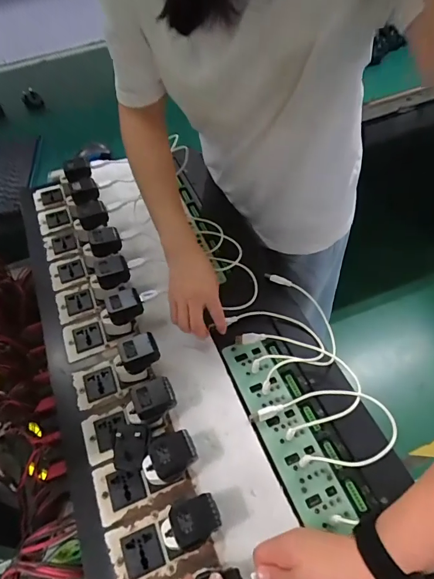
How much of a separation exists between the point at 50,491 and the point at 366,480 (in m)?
0.41

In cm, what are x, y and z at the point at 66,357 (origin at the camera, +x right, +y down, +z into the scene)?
(-21.6, 9.8, 57.0)

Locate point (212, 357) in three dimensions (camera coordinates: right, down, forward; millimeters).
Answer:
(-6, 97, 567)

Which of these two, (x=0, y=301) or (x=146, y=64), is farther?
(x=0, y=301)

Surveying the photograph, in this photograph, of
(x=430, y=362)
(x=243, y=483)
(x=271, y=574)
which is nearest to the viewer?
(x=271, y=574)

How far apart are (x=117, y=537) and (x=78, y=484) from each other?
8.2 cm

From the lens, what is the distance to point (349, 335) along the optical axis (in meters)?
1.43

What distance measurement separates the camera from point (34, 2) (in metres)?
1.02

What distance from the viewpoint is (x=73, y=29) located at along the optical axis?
104.5cm

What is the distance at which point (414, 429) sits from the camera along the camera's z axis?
4.029 feet

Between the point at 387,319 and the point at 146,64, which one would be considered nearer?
the point at 146,64

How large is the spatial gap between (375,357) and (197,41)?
1.24 meters

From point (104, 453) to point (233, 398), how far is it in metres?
0.17

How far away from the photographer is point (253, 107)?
1.652 ft

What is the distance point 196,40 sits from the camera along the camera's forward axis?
43.5 cm

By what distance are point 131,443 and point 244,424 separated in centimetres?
14.2

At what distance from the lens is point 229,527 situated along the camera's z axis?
0.43 meters

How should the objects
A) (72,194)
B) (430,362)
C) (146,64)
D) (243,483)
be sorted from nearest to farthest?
(243,483) → (146,64) → (72,194) → (430,362)

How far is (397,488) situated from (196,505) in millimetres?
236

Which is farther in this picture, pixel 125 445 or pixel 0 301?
pixel 0 301

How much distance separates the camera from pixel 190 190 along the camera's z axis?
801 mm

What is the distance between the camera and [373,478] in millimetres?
469

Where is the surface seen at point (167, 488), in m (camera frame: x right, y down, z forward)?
(-0.058, 0.234, 0.467)
